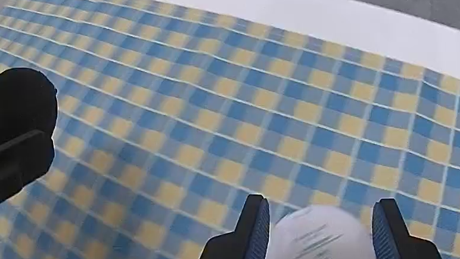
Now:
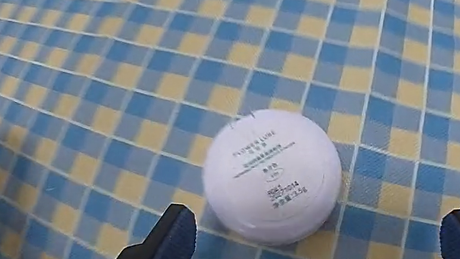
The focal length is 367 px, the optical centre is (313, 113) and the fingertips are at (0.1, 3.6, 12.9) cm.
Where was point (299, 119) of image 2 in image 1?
[341, 212]
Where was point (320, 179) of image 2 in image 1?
out of view
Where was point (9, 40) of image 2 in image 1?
[70, 100]
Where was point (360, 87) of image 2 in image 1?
[388, 184]
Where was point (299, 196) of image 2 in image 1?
out of view
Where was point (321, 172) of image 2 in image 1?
out of view
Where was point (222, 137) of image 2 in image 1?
[285, 224]
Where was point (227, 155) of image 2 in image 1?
[289, 240]
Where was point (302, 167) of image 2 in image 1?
[347, 255]
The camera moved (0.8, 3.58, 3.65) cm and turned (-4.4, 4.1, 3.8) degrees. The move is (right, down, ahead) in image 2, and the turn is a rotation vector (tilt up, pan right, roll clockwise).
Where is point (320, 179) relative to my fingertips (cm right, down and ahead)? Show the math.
Match in image 1: out of view, so can't triangulate
Depth by eye ≈ 13.9 cm
Right of the camera = (x - centre x) * depth / focal length = (320 - 313) * 13.9 / 367 = 0.3 cm
Down from the camera = (y - centre y) * depth / focal length = (179 - 113) * 13.9 / 367 = 2.5 cm
Offset = (right, down, depth) - fingertips = (0.3, 2.5, 13.9) - (0.1, 3.6, 12.9) = (0.2, -1.1, 1.0) cm
Would the fingertips close on that exact spot? maybe
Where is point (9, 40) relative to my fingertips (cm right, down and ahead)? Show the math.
Match in image 1: (70, 100)
Lens distortion: too large to triangulate
Depth by eye ≈ 18.6 cm
Right of the camera ≈ -21.3 cm
Down from the camera ≈ -5.1 cm
Offset = (right, down, depth) - fingertips = (-21.3, -5.1, 18.6) - (0.1, 3.6, 12.9) = (-21.4, -8.7, 5.7) cm
Would the fingertips close on that exact spot? no
